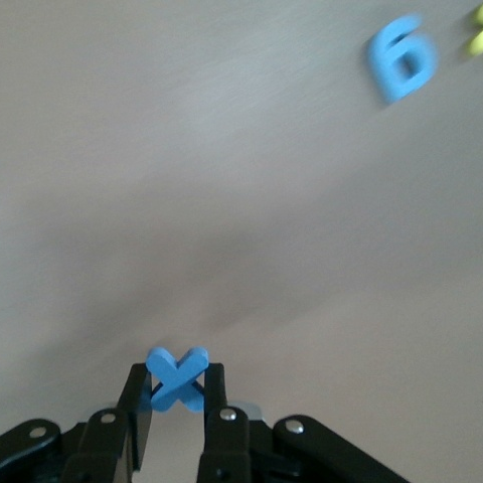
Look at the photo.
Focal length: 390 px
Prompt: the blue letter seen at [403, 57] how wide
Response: Just about 0.032 m.

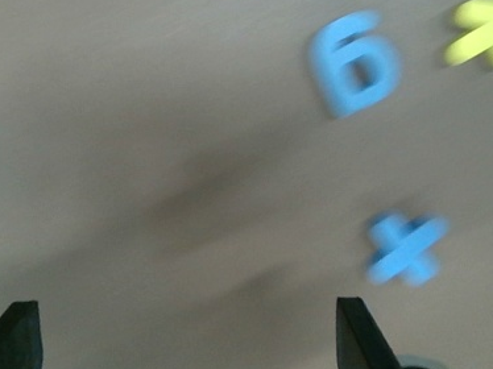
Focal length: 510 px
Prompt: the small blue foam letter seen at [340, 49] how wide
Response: Just about 0.030 m.

